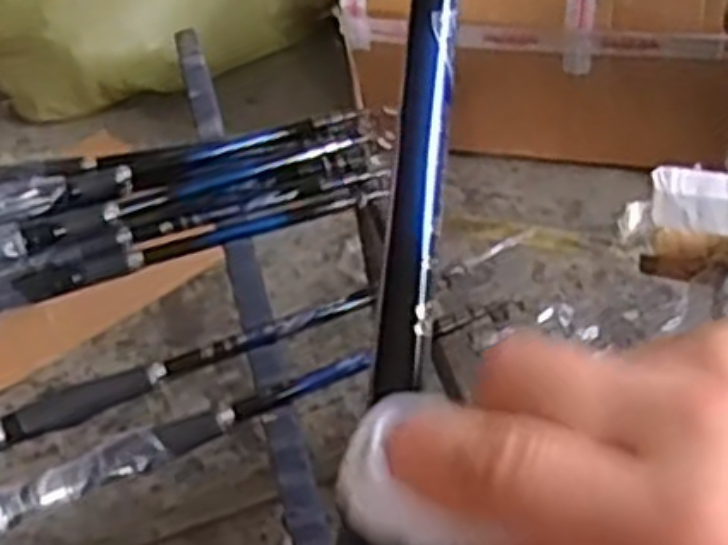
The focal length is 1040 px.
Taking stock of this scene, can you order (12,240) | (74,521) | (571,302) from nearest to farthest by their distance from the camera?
(12,240), (74,521), (571,302)

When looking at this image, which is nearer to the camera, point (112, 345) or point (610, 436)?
point (610, 436)

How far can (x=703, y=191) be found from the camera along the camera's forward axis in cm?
64.0

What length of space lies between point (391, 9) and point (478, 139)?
267 mm

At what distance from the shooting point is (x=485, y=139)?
1.626 m

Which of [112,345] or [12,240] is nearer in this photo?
[12,240]

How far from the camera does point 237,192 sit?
89.3 cm

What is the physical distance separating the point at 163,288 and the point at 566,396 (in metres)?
1.374

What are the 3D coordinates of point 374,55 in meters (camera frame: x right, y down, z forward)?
(0.015, -0.317, 1.510)

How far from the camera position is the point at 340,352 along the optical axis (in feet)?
4.664

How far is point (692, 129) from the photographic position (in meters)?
1.434

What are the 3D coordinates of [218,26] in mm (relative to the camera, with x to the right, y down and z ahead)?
(-246, -418, 1775)

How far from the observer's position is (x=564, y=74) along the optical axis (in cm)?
147.9

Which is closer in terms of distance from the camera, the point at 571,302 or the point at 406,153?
the point at 406,153

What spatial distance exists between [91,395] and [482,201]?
0.965 meters

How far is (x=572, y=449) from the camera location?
0.213m

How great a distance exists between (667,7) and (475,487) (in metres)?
1.281

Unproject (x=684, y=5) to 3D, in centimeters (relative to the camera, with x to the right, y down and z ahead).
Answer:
(43.4, -36.1, 135.9)

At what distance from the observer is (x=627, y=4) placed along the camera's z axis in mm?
1378

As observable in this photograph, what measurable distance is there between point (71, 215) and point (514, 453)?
2.265 ft

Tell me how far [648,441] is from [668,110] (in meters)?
1.304

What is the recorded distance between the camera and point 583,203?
155.6 centimetres

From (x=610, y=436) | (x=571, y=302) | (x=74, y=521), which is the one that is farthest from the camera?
(x=571, y=302)
